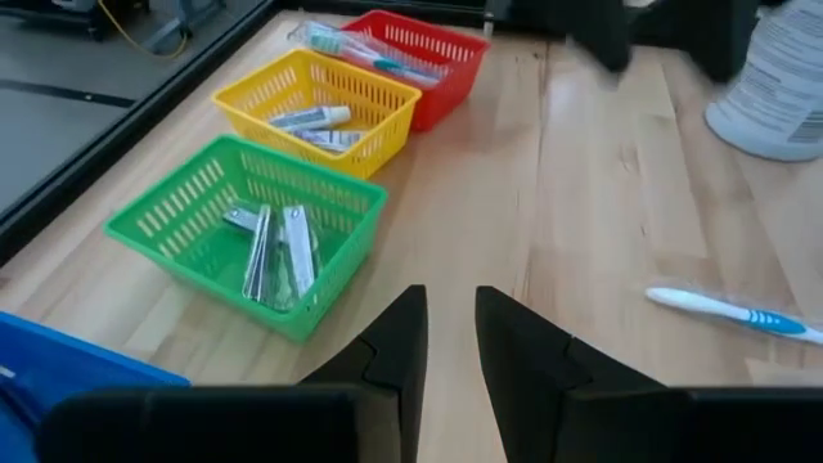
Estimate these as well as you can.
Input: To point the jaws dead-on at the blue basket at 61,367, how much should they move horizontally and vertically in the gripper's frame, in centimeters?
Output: 20.8 centimeters left and 9.2 centimeters down.
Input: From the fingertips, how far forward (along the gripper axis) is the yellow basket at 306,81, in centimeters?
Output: Approximately 35.8 centimeters.
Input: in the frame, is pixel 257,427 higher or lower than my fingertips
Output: Lower.
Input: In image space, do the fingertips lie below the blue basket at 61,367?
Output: No.
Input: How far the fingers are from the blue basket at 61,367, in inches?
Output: Approximately 9.7 inches.
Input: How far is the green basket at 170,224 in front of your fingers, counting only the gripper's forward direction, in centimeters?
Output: Approximately 18.7 centimeters.
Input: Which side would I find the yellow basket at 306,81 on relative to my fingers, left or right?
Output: Left.
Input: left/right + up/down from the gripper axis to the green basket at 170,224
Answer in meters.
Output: 0.188 meters left and 0.039 meters down.
